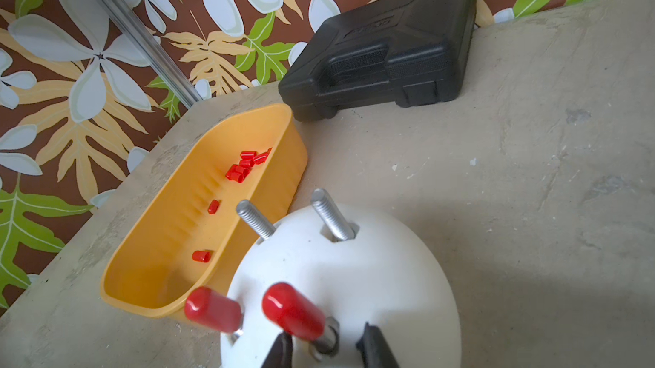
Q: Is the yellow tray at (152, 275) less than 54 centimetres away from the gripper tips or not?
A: yes
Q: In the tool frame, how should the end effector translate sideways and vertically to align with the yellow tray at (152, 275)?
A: left: 19.6 centimetres, down: 14.2 centimetres
